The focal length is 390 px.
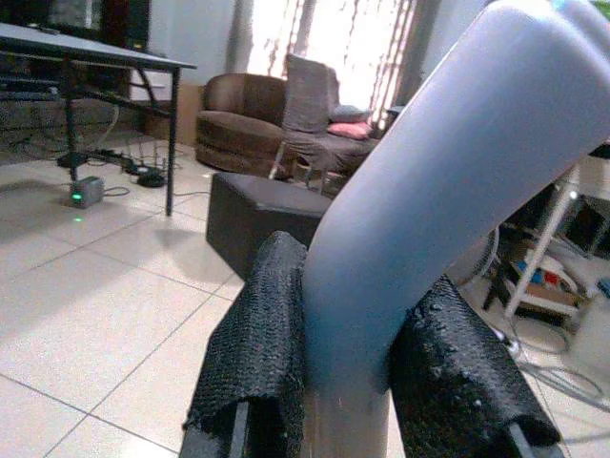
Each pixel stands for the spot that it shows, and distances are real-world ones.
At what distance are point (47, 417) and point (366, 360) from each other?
0.916 meters

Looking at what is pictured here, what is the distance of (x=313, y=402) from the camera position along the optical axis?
0.079 m

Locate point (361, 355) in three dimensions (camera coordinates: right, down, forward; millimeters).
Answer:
(10, 24, 71)

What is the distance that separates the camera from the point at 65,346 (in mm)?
900

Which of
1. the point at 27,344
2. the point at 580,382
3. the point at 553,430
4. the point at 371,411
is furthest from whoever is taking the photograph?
the point at 580,382

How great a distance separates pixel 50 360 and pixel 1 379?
8.6 centimetres

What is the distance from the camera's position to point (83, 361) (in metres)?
0.874

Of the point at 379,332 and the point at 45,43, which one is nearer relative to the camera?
the point at 379,332

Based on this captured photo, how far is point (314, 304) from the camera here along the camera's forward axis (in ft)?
0.236

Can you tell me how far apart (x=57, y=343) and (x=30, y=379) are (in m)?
0.104

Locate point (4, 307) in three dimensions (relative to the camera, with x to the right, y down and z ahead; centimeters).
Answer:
(-77.0, 20.7, 97.9)

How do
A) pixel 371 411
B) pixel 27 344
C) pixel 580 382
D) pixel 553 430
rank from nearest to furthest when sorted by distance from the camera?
pixel 553 430, pixel 371 411, pixel 27 344, pixel 580 382

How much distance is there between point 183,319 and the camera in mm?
1071

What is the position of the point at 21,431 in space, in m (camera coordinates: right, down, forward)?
(-0.528, 0.380, 0.716)

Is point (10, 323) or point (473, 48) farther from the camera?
point (10, 323)

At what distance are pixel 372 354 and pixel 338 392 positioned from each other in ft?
0.038

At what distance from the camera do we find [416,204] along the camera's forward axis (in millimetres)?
61

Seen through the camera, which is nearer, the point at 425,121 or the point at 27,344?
the point at 425,121

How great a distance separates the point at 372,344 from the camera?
2.75 inches

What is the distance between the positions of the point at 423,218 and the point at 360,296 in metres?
0.017

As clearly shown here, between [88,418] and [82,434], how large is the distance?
3.5 cm

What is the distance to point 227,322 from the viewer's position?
0.066 metres

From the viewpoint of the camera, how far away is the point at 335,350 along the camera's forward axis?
7.2cm
